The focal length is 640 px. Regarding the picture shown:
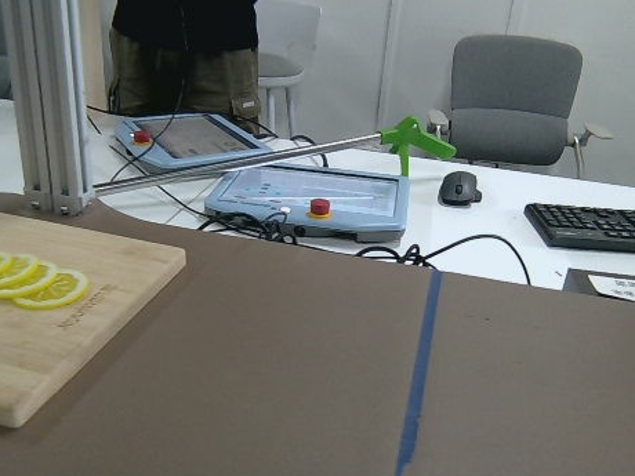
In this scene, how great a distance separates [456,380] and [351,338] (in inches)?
3.56

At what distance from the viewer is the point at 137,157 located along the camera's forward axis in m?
1.090

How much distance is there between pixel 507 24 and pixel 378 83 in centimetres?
50.6

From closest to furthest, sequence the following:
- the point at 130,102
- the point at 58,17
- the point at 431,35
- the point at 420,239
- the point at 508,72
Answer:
1. the point at 58,17
2. the point at 420,239
3. the point at 130,102
4. the point at 508,72
5. the point at 431,35

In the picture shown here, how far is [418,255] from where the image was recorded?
713 mm

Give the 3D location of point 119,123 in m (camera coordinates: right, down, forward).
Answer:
(-0.387, -0.224, 1.264)

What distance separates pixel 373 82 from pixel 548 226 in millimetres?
1621

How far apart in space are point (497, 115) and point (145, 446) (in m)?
2.050

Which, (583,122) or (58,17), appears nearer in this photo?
(58,17)

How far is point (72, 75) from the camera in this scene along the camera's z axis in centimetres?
61.6

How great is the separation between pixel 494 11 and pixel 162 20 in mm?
1275

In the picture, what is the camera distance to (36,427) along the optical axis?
0.401m

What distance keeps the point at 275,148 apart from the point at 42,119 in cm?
65.4

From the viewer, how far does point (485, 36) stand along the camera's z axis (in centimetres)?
218.2

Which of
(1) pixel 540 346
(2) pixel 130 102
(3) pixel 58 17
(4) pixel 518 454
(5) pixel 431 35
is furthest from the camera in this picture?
(5) pixel 431 35

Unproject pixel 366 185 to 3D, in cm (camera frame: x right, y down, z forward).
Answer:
(8.0, -8.5, 104.0)

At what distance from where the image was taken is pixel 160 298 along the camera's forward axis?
0.550 metres

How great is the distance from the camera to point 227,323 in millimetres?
522

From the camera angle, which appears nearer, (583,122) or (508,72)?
(508,72)

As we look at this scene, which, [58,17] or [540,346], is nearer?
[540,346]

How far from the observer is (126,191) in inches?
37.76

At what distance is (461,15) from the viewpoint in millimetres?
2326

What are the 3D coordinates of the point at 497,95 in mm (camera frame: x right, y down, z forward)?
(628, -495, 2235)
